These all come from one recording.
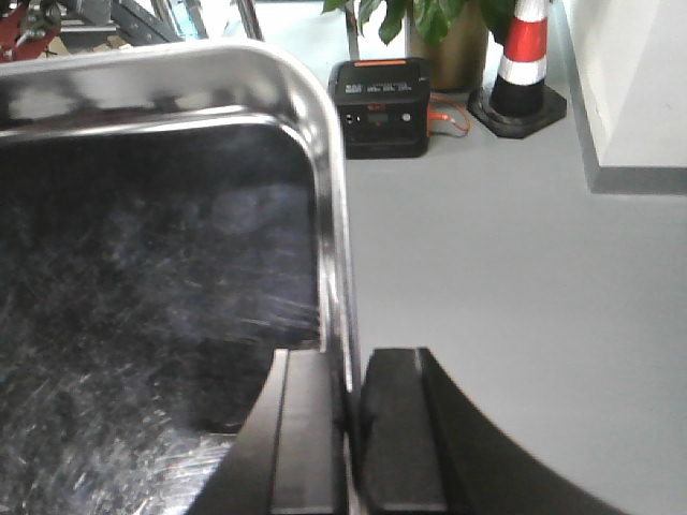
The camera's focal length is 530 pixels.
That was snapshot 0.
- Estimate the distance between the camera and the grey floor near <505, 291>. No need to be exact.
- about 1426 mm
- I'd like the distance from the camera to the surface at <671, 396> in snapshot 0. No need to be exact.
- about 1207 mm
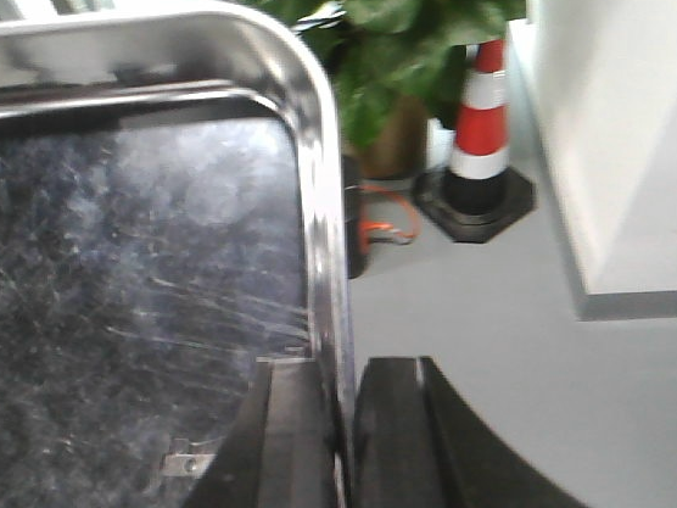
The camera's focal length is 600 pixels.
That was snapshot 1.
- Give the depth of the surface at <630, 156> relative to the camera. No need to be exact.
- about 1052 mm
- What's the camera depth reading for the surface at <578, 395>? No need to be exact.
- about 1287 mm
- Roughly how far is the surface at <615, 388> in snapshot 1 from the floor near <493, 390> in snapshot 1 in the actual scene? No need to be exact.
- about 248 mm
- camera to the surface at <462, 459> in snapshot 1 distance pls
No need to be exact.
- about 88 mm
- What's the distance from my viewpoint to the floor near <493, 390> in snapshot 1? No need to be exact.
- about 1312 mm
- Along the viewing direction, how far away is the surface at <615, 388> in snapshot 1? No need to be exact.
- about 1287 mm
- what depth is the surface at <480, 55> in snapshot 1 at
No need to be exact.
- about 1254 mm
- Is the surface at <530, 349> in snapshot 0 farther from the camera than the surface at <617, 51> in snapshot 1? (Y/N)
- Y
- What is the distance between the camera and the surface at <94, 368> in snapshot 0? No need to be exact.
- about 221 mm
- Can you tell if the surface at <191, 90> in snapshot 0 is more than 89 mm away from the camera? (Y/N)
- Y
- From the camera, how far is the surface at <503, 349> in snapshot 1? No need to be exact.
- about 1366 mm
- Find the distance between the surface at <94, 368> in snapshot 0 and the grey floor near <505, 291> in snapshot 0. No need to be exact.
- about 1322 mm
